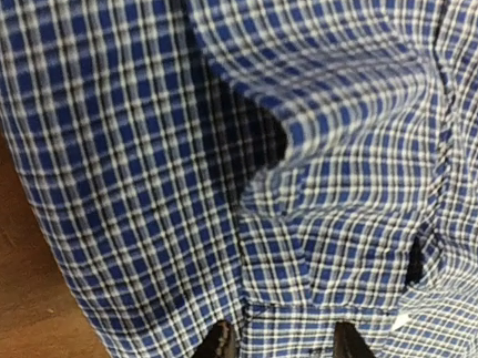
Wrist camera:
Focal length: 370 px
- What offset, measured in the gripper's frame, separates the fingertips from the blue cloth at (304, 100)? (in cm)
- Right by 0.4 centimeters, up by 6.1 centimeters, forward by 1.8 centimeters
